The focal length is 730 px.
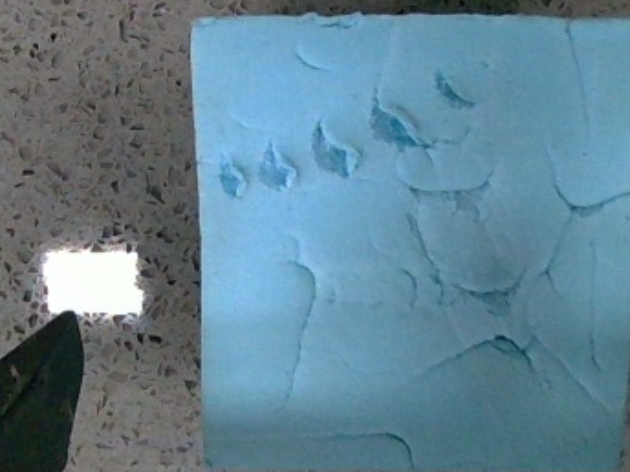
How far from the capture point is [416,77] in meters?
0.086

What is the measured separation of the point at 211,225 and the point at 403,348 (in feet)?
0.094

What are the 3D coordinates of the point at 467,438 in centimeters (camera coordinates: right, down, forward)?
(1.9, 2.5, 9.5)

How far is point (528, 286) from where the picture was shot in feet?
0.299

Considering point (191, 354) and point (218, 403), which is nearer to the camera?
point (218, 403)

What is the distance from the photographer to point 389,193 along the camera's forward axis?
0.293ft

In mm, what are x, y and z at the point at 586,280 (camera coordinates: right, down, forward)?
(33, 5, 91)

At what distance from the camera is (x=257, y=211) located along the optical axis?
0.091 metres

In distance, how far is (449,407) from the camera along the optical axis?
0.310ft

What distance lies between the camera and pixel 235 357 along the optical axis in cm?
9.5

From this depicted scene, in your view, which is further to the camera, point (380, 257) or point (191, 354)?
point (191, 354)

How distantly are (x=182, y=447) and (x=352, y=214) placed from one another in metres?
0.089

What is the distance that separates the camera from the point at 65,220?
5.89 inches

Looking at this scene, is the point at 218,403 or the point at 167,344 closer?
the point at 218,403

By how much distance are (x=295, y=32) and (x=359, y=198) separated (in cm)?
2.2

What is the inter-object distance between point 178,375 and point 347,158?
0.084m

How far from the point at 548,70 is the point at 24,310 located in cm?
11.7

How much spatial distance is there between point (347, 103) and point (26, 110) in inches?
3.38

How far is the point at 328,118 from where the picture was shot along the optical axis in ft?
0.288

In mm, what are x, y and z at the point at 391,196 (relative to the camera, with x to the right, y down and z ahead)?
(9, -5, 89)

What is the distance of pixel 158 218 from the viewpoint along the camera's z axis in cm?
14.9
